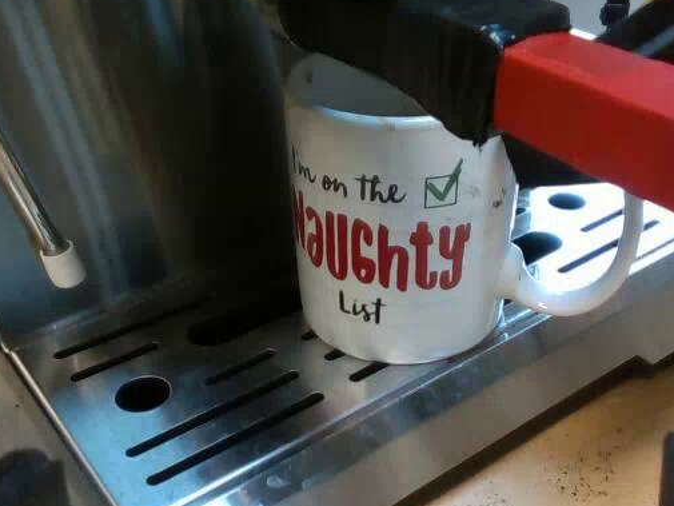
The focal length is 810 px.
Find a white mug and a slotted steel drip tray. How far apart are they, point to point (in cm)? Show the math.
White mug: at (403, 208), depth ≈ 25.0 cm
Slotted steel drip tray: at (243, 442), depth ≈ 25.9 cm
Difference across the image ≈ 8.9 cm
Depth difference = 25.9 - 25.0 = 0.9 cm
Distance = √(difference across the image² + depth difference²) = √(8.9² + 0.9²) = 8.9 cm
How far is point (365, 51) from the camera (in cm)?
18.0
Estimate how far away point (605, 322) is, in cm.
32.2
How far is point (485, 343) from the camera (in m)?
0.298
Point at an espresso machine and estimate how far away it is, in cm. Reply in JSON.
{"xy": [103, 305], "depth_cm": 31.8}
